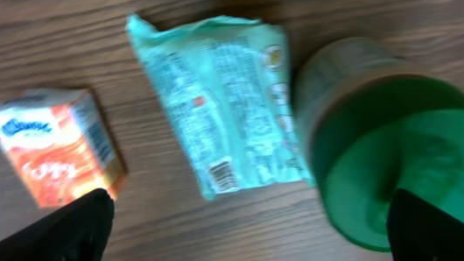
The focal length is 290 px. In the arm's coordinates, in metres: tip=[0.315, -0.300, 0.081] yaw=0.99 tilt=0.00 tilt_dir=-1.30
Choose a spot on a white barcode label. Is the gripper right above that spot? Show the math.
White barcode label: pixel (221, 173)
Spot straight below the gripper: (244, 115)
Offset right in the image ≈ -0.014 m
Offset up in the image ≈ -0.045 m
Image right, in the arm's axes = (cos(yaw), sin(yaw)) = (cos(0.99), sin(0.99)) = (0.549, 0.836)
Image up, in the arm's axes = (-sin(yaw), cos(yaw)) = (-0.836, 0.549)
Move = offset right · image right + offset up · image up = -0.014 · (0.549, 0.836) + (-0.045) · (-0.836, 0.549) = (0.030, -0.036) m
Goal = tip + move = (0.315, -0.300) + (0.030, -0.036) = (0.345, -0.336) m
Distance to move = √(0.030² + (-0.036)²) = 0.047 m
Lined up (within 0.02 m)? 0.047 ≥ 0.02, so no
